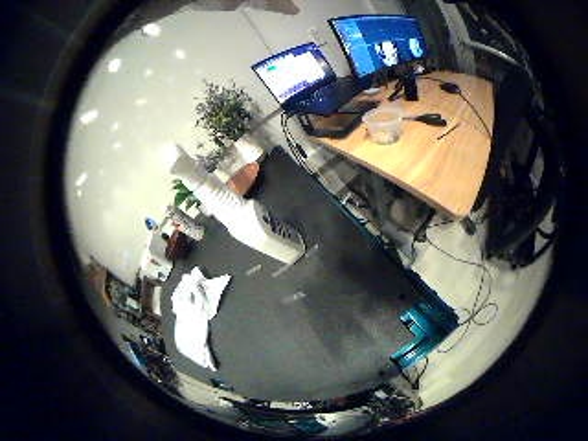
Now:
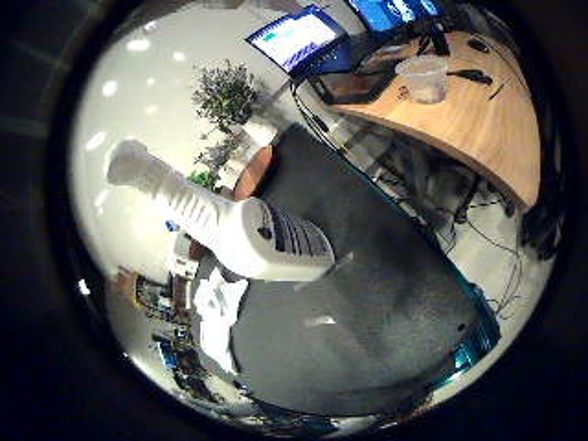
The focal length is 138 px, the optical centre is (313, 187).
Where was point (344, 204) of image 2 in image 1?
[313, 213]
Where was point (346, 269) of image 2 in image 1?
[313, 256]
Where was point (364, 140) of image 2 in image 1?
[337, 166]
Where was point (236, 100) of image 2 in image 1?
[233, 119]
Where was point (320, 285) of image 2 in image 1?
[294, 270]
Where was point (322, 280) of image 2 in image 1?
[295, 265]
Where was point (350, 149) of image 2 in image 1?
[323, 174]
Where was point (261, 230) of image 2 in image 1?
[264, 218]
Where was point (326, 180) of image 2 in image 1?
[301, 196]
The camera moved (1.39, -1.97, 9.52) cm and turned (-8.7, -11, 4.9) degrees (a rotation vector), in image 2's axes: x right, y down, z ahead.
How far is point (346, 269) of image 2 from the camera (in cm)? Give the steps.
In image 1: (313, 256)
Lens distortion: too large to triangulate
Estimated depth ≈ 17.1 cm
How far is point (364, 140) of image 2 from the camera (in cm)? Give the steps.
In image 1: (337, 166)
Lens distortion: small
Without the rotation = (337, 166) rotated by (8.7, 11, -4.9) degrees = (364, 139)
Parallax in y = 139 - 140 = -1 px, too small to triangulate
Estimated depth ≈ 85.9 cm
